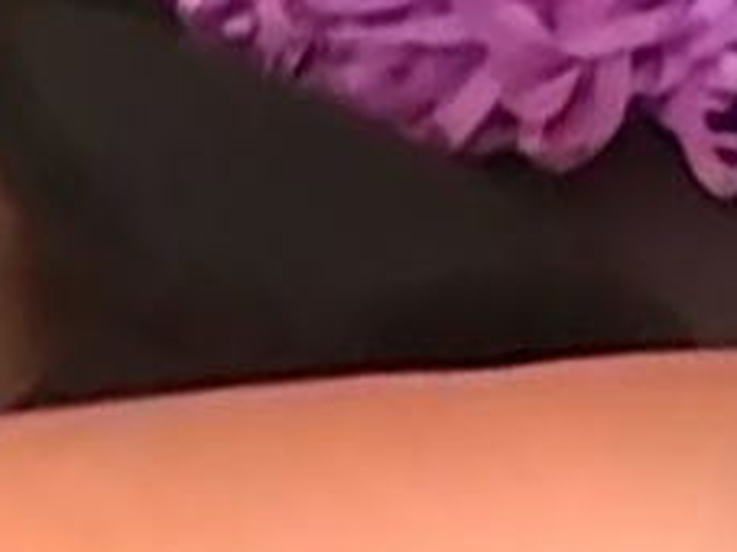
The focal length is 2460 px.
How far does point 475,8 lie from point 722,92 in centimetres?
7.9

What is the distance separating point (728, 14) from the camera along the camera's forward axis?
0.737m

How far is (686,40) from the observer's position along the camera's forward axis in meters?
0.728

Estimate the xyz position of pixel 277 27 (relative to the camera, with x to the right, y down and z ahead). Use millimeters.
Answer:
(-27, -73, 733)

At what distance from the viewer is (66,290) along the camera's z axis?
66.1 centimetres

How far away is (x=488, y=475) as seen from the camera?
303 millimetres

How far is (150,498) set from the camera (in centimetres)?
30.6

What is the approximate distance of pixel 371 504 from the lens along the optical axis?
30.2cm

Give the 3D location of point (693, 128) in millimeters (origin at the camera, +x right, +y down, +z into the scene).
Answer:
(94, -43, 710)

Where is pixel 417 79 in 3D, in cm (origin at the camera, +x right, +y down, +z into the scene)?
(1.4, -5.6, 70.9)

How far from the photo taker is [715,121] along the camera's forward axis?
28.11 inches

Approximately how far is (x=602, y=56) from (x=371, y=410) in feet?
1.340

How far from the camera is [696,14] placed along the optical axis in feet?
2.403

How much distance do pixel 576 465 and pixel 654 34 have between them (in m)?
0.434

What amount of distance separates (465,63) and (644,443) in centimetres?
40.5

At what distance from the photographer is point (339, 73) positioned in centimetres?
72.1

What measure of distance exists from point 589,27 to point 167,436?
41.6 cm
